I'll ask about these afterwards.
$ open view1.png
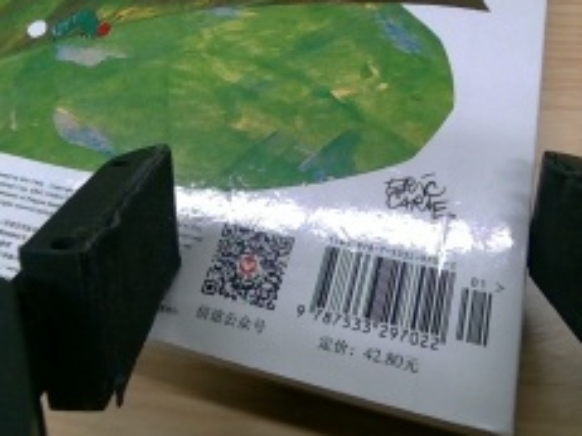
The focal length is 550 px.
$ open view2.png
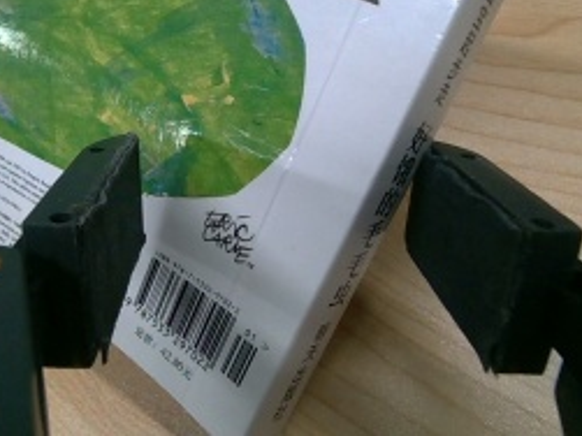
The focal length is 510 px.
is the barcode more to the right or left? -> Left.
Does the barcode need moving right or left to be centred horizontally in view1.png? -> Left.
